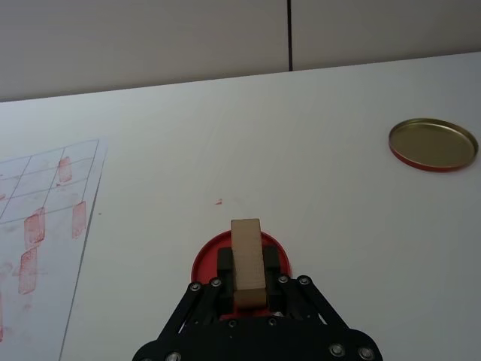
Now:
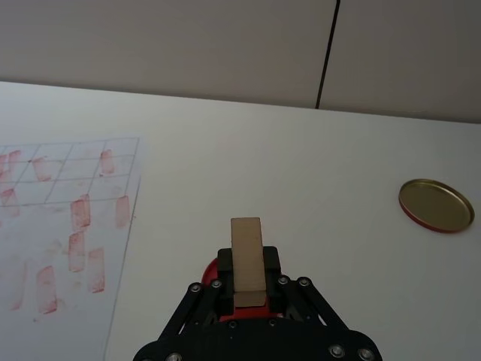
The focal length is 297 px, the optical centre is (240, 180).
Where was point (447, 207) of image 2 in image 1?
[448, 144]
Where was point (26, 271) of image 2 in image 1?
out of view
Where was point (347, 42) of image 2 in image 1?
out of view
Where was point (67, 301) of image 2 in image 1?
[15, 328]
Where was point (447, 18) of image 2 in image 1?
out of view
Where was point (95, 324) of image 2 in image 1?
[45, 349]
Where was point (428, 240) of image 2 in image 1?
[431, 185]
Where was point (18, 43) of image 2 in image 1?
out of view
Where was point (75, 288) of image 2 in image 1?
[25, 311]
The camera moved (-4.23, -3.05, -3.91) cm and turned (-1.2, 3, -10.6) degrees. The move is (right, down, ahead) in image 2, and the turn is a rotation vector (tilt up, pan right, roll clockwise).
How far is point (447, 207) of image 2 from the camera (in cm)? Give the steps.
Match in image 1: (448, 144)
Lens distortion: small
Corrected for the turn = (448, 144) rotated by (1.2, -3, 10.6) degrees = (429, 175)
Parallax in y = 175 − 207 = -32 px
Pixels from centre = 175 − 180 = -5 px
Depth = (focal length × move down − pixels from centre × move ahead) / parallax = (297 × (-3.05) − (-5) × (-3.91)) / (-32) = (-905.85 − 19.55) / (-32) = -925.4 / (-32) = 28.9 cm
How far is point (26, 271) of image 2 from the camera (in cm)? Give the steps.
Match in image 1: out of view, so can't triangulate
Estimated depth ≈ 24.9 cm
